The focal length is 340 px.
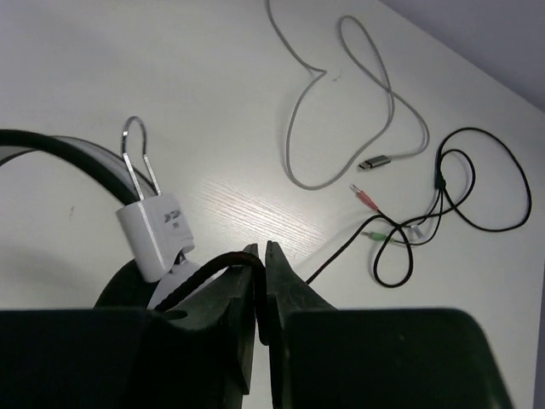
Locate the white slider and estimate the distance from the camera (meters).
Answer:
(157,230), 0.155 meters

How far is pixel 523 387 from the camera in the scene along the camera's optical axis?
0.482m

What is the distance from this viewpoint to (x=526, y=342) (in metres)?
0.503

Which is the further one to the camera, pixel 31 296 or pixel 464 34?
pixel 464 34

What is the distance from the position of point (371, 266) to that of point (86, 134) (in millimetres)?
376

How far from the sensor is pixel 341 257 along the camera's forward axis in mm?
431

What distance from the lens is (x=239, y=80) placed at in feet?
1.433

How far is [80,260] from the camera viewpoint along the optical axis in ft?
1.097

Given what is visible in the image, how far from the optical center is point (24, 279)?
0.316 m

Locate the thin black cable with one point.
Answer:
[200, 271]

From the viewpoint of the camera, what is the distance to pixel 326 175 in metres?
0.449

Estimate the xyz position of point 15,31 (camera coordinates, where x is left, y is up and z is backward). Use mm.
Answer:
(278, 189, -358)

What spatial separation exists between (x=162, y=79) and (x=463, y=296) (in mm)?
504

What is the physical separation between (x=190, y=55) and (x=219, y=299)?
408mm

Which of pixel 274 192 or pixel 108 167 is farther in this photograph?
pixel 274 192

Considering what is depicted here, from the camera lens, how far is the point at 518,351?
0.494 m

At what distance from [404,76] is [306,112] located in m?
0.199

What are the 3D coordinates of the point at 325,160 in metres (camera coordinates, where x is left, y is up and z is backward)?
(-0.069, 0.062, -0.454)
